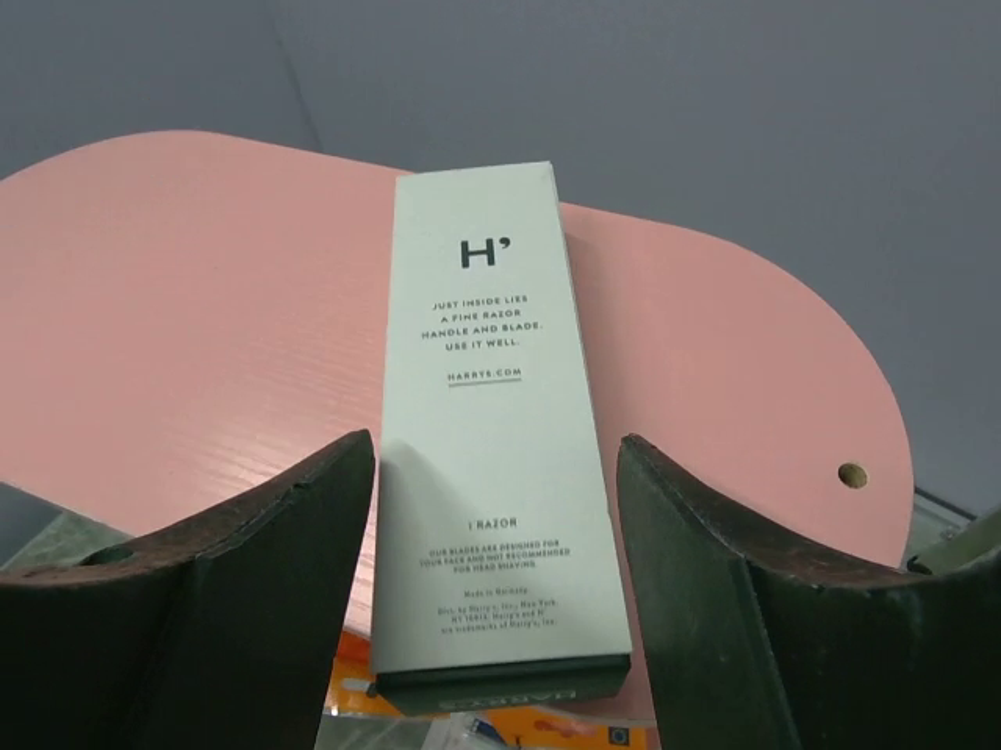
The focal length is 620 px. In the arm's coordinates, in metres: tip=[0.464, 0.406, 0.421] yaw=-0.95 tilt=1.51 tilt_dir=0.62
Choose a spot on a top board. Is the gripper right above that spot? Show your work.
Top board: pixel (204, 313)
Where the gripper would land: (491, 456)
Gap right in the image ≈ -0.114 m
Gap up in the image ≈ 0.081 m
Image right, in the arm's axes = (cos(yaw), sin(yaw)) = (cos(-0.95), sin(-0.95)) = (0.582, -0.813)
Image up, in the arm's axes = (-sin(yaw), cos(yaw)) = (0.813, 0.582)
Move = gap right × image right + gap up × image up = -0.114 × (0.582, -0.813) + 0.081 × (0.813, 0.582) = (0.000, 0.140) m
New position = tip + move = (0.464, 0.406) + (0.000, 0.140) = (0.464, 0.546) m
Distance to move = √(0.000² + 0.140²) = 0.140 m
Lined up (within 0.02 m)? 0.140 ≥ 0.02, so no
